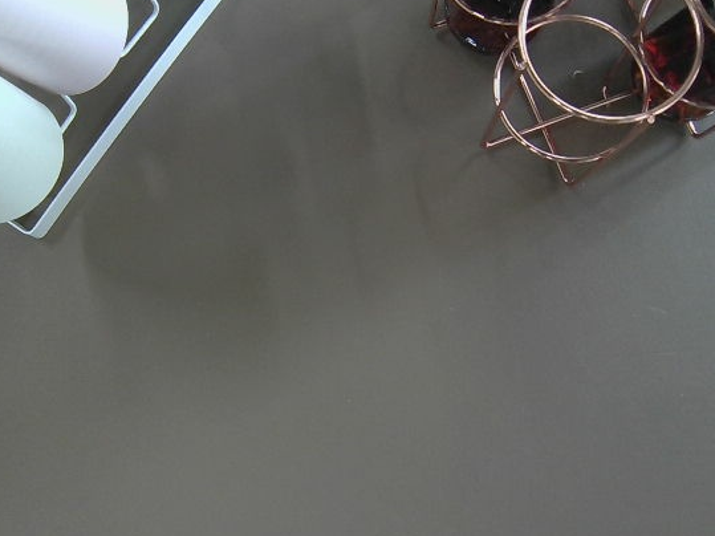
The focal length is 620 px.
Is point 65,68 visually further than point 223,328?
No

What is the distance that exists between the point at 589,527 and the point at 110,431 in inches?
11.88

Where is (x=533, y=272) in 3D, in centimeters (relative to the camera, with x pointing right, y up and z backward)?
(11.3, -0.3, -39.7)

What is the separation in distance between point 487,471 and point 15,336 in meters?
0.312

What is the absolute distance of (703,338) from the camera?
1.277 ft

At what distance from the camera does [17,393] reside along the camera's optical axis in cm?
38.7

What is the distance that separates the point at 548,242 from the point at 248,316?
0.198m

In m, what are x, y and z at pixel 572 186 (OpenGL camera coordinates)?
(0.139, 0.053, -0.406)

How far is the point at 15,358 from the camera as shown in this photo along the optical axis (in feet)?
1.280

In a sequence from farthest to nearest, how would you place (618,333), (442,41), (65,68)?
1. (442,41)
2. (618,333)
3. (65,68)

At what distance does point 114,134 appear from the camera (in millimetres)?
411

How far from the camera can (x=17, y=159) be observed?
0.962 feet

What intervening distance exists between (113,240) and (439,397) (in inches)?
9.22

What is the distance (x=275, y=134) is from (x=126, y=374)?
0.183 metres

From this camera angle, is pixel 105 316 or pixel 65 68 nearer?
pixel 65 68

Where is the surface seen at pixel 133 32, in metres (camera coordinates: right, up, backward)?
(-0.152, 0.159, -0.421)

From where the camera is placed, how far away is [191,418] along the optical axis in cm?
38.4

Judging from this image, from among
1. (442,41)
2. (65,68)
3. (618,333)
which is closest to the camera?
(65,68)

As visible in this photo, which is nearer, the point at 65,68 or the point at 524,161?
the point at 65,68

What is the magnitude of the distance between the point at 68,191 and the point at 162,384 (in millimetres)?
141

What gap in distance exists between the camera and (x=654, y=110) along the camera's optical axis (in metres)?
0.298

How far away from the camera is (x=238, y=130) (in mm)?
413

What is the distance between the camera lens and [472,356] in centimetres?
38.9
